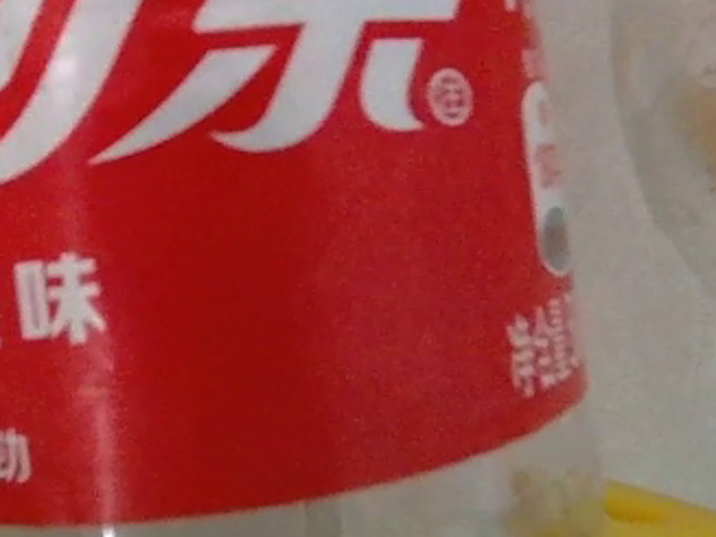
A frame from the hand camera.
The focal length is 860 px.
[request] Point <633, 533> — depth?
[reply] about 8.1 centimetres
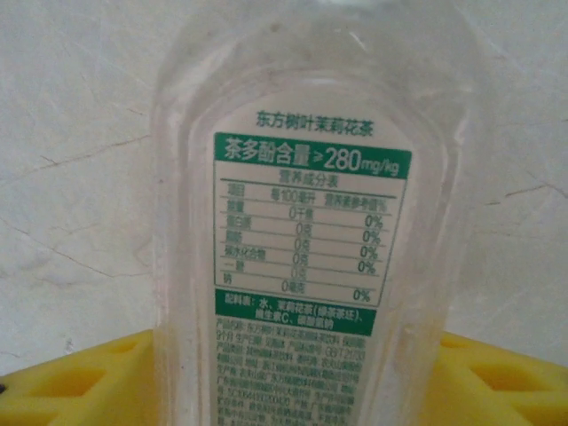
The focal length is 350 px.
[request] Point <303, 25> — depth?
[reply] about 9.9 centimetres
